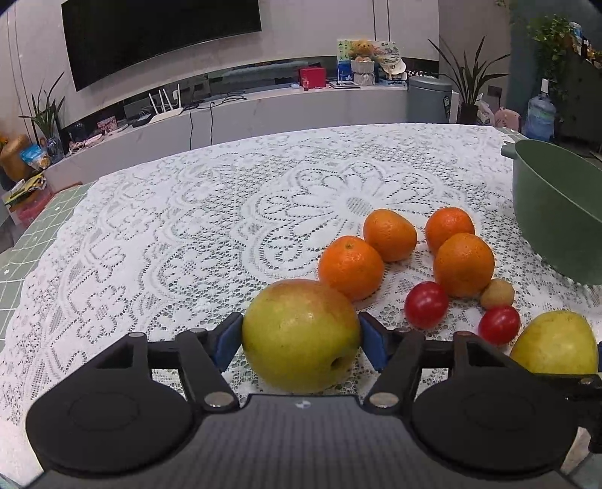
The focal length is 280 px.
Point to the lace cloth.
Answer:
(187, 233)

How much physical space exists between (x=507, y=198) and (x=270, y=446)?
1.247 ft

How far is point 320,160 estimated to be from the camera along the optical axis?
38.5 cm

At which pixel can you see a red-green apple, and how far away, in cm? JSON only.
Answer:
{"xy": [301, 334], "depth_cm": 12.1}

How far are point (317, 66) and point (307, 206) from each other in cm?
164.7

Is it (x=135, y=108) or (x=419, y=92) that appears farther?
(x=135, y=108)

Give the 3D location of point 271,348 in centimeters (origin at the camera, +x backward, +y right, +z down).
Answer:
(-12.2, -1.4, 4.4)

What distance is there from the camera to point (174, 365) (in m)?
0.087

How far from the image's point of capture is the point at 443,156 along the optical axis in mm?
380

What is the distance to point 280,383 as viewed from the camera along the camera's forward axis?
12.6 cm

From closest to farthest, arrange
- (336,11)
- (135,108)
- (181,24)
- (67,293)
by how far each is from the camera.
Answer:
1. (67,293)
2. (181,24)
3. (336,11)
4. (135,108)

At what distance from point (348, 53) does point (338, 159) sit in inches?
59.39

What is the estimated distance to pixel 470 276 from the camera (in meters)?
0.168

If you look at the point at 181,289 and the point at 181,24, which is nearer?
the point at 181,289

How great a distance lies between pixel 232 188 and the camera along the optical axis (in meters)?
0.349

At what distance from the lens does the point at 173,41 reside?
44.52 inches

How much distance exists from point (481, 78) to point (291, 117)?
1.321 metres

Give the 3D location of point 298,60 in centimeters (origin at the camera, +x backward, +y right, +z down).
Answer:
(-146.2, -2.1, -118.8)

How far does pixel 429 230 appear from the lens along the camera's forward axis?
8.39 inches
